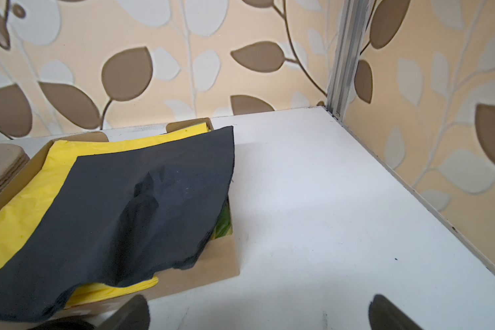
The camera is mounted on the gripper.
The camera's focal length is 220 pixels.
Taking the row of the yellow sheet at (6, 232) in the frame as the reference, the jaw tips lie below it.
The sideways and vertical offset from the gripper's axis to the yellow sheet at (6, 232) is 21.3 cm left and 3.5 cm down.
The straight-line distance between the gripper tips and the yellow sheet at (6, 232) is 23.4 cm.
